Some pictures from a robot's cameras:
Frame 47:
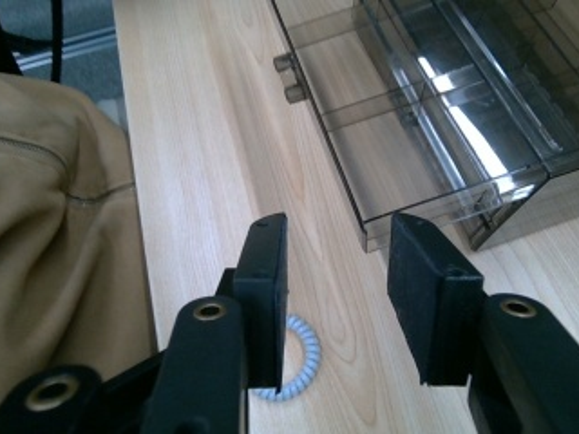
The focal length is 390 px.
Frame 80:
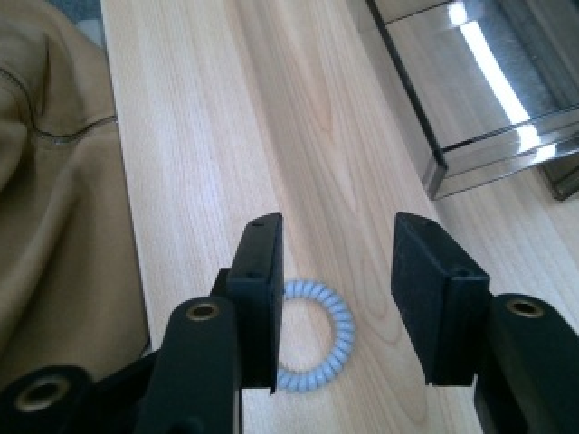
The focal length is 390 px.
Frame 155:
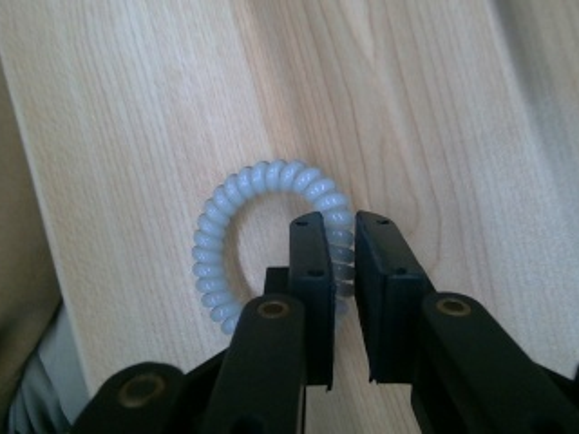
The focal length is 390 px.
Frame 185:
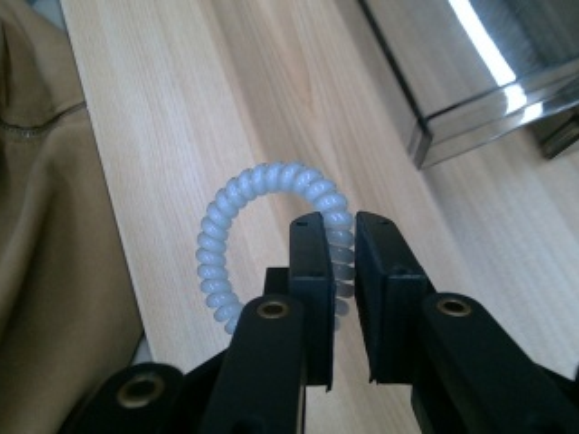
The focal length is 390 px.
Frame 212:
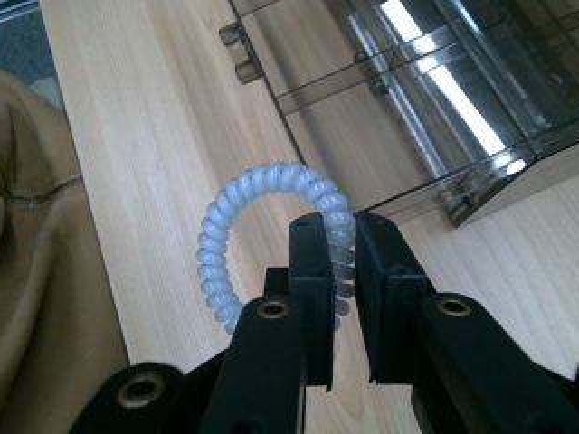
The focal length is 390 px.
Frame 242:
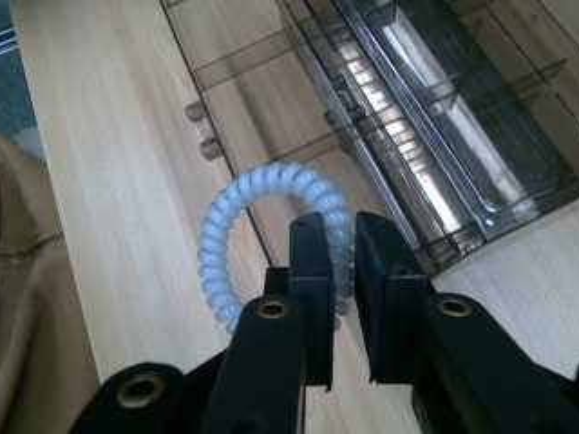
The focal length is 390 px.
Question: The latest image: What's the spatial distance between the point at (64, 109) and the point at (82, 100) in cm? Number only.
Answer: 1.6

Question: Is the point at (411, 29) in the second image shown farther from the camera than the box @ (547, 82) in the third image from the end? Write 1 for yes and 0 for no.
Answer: 1

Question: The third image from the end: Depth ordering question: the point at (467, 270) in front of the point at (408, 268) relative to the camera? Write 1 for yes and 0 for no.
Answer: 0

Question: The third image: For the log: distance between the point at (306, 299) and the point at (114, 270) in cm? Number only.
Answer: 8.6

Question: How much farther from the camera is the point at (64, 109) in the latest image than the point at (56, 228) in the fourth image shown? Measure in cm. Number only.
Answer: 8.9

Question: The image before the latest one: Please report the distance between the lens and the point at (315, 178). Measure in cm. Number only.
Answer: 10.1

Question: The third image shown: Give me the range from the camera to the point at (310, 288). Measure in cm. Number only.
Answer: 7.4

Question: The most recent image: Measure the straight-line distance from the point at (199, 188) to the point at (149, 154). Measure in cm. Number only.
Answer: 5.2

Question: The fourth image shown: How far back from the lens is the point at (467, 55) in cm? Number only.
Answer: 21.3

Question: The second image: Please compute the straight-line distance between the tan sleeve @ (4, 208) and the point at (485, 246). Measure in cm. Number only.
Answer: 26.1

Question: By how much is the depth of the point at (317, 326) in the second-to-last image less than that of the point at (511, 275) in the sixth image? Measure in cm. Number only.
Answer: 17.7

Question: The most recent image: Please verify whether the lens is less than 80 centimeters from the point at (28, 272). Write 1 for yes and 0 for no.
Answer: 1

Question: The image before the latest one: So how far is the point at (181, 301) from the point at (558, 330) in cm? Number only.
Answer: 23.3

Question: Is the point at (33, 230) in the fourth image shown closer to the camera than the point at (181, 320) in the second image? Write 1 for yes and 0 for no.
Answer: 0

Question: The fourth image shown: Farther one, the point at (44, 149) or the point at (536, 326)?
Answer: point at (44, 149)

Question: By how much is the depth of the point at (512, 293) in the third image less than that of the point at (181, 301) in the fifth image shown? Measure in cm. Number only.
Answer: 13.7

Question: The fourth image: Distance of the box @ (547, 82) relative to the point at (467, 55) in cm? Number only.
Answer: 11.5

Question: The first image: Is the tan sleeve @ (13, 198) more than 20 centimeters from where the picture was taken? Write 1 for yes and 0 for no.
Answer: 1

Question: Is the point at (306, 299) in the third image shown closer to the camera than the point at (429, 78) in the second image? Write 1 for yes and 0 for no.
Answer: 1

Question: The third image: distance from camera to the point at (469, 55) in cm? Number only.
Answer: 12.1

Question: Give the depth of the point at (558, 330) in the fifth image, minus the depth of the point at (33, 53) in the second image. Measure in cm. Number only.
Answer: -4.4

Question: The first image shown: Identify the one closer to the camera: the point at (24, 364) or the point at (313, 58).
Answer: point at (24, 364)

